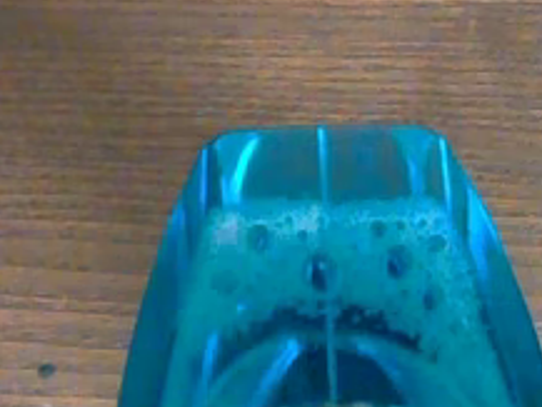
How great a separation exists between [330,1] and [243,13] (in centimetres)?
2.2

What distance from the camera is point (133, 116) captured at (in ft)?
0.68

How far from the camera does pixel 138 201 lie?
20.3 cm

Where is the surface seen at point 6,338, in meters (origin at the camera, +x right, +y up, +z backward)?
(-0.064, -0.033, -0.201)

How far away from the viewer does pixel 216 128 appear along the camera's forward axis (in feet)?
0.67

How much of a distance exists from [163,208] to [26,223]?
1.34 inches

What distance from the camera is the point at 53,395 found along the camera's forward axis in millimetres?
199

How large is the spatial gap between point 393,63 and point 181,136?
0.184ft

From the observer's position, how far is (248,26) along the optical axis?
0.21 meters

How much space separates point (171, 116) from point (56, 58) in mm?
33

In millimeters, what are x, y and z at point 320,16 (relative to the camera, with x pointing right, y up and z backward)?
(13, 47, -205)

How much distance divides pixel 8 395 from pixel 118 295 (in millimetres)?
36

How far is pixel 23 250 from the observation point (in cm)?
20.3

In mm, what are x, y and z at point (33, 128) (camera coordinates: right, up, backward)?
(-59, 19, -207)

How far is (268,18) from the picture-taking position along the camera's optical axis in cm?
20.6

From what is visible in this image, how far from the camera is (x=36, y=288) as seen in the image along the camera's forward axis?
202 mm

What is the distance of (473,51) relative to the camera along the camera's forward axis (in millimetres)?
200

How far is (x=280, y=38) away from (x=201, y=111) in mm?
27
